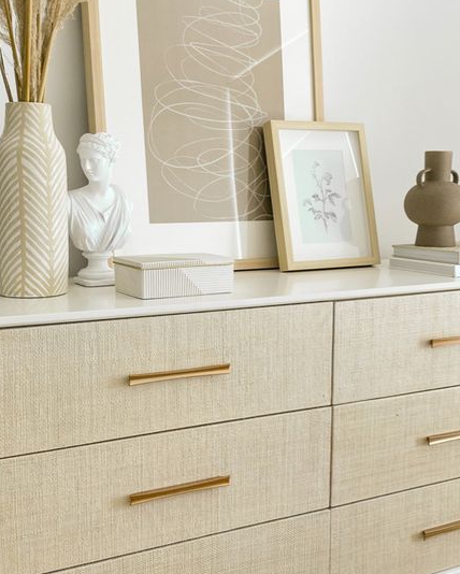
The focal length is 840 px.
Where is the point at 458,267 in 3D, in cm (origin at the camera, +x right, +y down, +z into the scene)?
(47, -4, 173)

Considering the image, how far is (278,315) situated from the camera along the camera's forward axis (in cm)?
149

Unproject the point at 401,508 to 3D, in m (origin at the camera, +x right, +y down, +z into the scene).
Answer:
(0.35, 0.45, 1.69)

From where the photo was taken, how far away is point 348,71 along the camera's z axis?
2131 mm

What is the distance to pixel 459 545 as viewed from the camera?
180 centimetres

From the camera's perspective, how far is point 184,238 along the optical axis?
1843 millimetres

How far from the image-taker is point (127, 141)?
1.77 metres

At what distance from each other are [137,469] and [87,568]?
0.18 metres

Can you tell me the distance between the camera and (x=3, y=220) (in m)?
1.46

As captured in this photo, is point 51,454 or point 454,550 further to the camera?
point 454,550

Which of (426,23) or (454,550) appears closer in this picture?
(454,550)

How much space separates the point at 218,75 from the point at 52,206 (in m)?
0.62

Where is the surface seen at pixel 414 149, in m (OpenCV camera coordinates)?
(0.49, -0.37, 2.26)

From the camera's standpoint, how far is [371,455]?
1.63 m

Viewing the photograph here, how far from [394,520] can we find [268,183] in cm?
80

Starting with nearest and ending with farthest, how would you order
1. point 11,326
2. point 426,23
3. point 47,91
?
1. point 11,326
2. point 47,91
3. point 426,23

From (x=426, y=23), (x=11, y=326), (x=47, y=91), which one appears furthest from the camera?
(x=426, y=23)

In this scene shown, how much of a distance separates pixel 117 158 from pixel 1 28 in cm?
35

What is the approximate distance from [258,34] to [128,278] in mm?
785

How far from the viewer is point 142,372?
136cm

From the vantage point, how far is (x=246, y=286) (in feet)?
5.35

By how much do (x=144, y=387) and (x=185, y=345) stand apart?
10cm

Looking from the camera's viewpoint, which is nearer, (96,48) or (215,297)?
(215,297)
